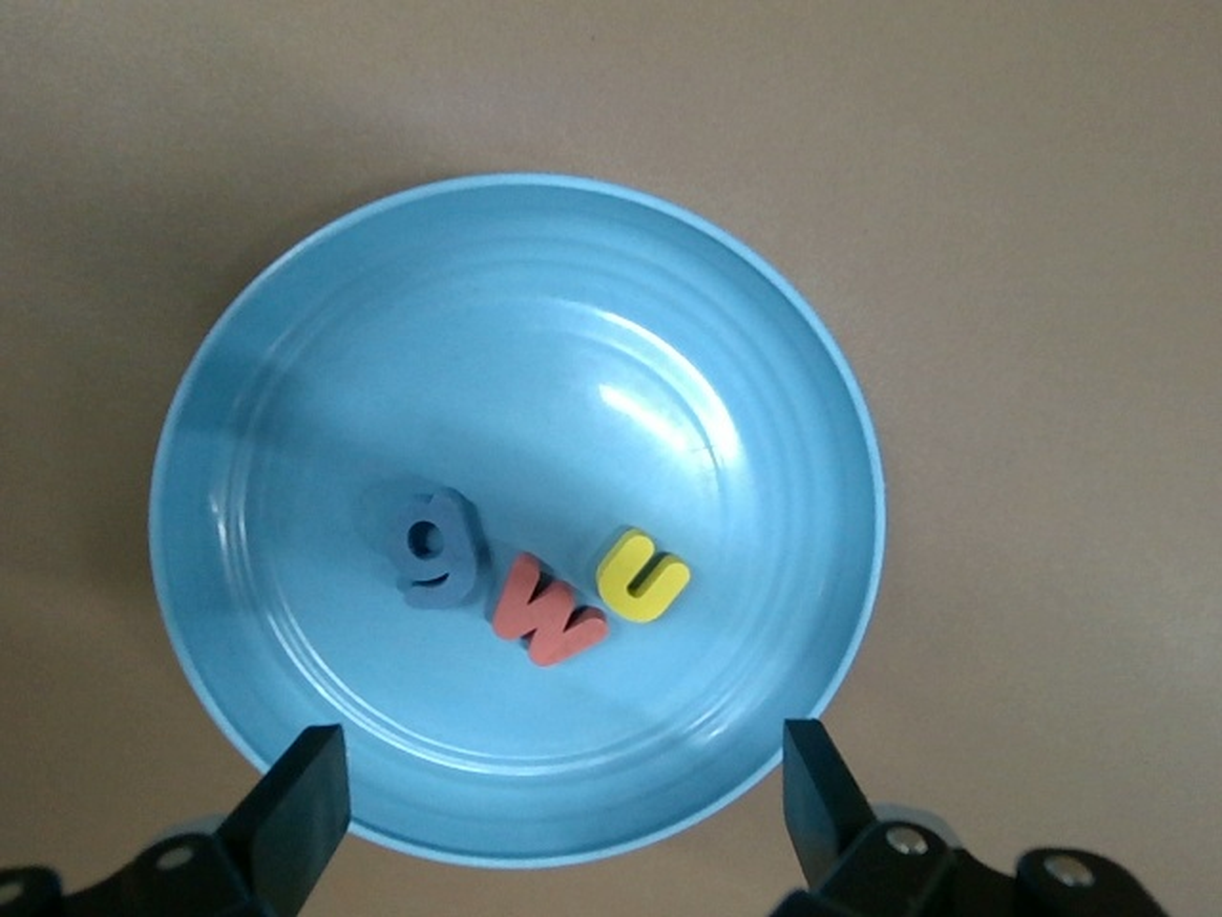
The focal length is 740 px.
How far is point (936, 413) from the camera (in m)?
0.230
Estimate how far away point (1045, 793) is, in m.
0.264
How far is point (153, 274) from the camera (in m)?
0.197
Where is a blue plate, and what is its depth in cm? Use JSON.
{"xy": [558, 348], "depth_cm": 20.9}
